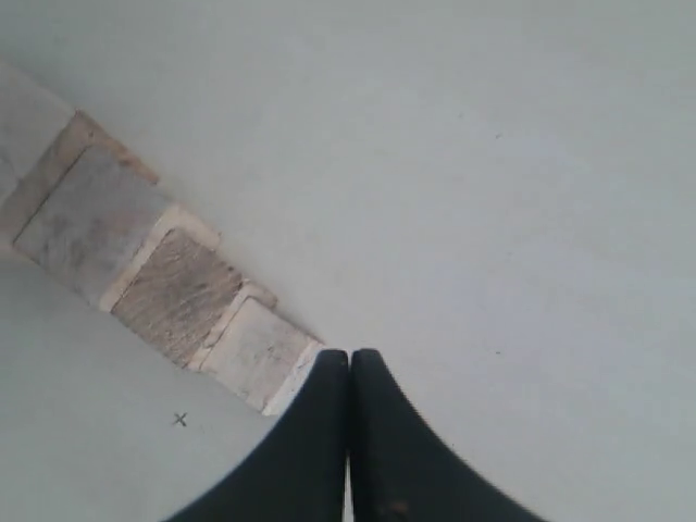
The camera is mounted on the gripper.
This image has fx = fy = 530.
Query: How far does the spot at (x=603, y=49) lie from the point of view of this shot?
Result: 29.1cm
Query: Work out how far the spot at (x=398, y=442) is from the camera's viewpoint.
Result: 8.0cm
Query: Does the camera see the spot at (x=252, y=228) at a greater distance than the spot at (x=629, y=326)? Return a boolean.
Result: true
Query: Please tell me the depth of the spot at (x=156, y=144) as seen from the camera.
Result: 33.5cm
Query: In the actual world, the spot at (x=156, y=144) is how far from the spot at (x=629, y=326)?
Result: 28.2cm
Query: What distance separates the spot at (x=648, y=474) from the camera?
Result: 23.7cm
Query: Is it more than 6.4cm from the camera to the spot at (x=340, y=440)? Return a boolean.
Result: true
